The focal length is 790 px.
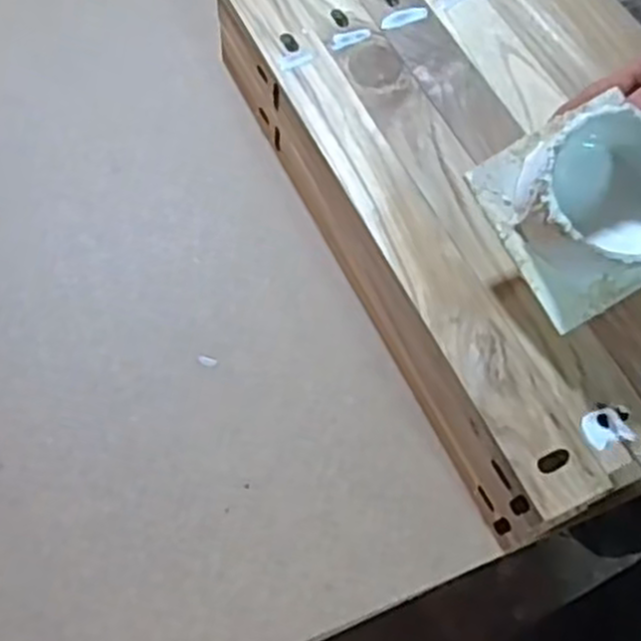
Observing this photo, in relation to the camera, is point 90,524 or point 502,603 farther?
point 502,603

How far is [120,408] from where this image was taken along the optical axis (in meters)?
0.538

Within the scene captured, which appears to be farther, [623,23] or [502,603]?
[502,603]

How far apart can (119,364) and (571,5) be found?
43.4 centimetres

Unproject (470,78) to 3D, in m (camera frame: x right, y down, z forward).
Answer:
(0.107, -0.175, 0.562)

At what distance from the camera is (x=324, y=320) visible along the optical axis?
0.575 metres

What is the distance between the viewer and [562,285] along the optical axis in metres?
0.452

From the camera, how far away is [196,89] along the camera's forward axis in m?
0.653

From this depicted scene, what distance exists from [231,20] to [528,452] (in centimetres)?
38.1

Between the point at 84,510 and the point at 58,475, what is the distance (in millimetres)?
29

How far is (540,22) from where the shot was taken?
1.930 feet

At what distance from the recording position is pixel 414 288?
0.490 m

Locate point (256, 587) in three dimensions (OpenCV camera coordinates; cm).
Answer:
(-4.1, 16.7, 50.2)

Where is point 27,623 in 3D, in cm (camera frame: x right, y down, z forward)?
(-17.9, 18.4, 48.1)

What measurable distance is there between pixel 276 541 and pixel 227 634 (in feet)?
0.203

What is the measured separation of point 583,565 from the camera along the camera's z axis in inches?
55.14

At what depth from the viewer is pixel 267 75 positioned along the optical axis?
0.566 meters

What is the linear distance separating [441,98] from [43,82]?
0.346 metres

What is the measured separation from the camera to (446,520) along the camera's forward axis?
1.728ft

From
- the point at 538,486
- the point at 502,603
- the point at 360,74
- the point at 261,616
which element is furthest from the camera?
the point at 502,603

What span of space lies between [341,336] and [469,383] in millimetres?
130

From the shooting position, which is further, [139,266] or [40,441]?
[139,266]

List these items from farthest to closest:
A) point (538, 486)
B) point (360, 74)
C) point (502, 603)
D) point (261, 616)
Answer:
point (502, 603), point (360, 74), point (261, 616), point (538, 486)
